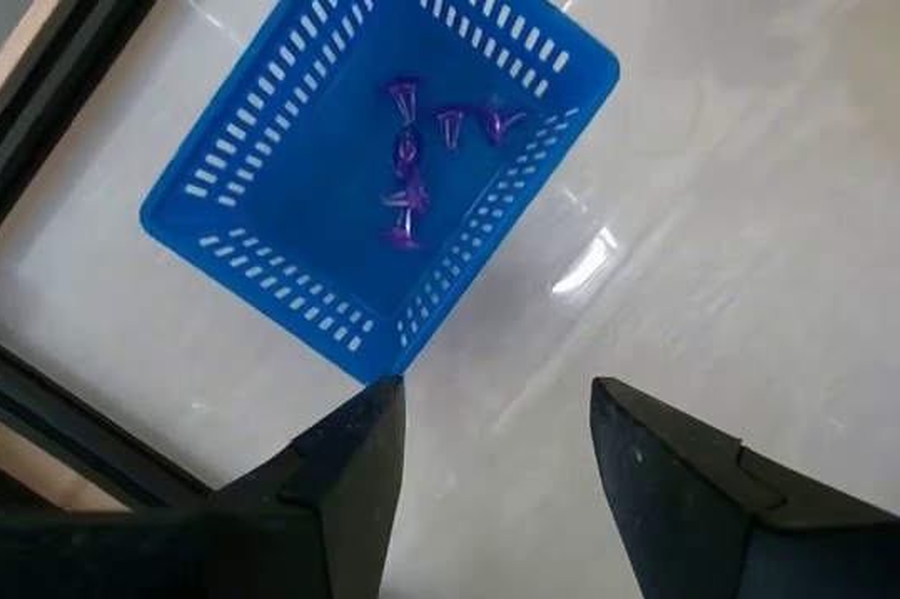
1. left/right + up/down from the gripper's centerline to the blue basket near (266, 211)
94 mm left, then 12 mm up
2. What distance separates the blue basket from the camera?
approx. 245 mm
